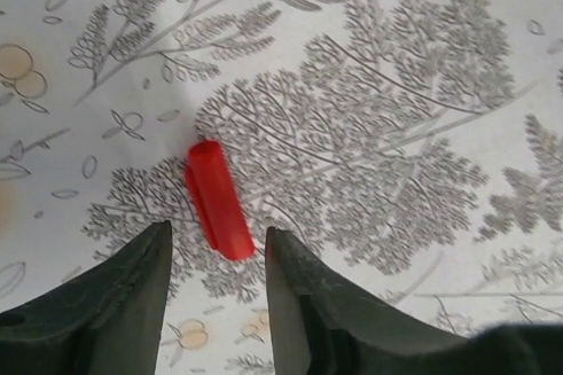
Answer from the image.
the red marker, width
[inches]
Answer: 0.6
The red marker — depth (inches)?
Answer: 6.0
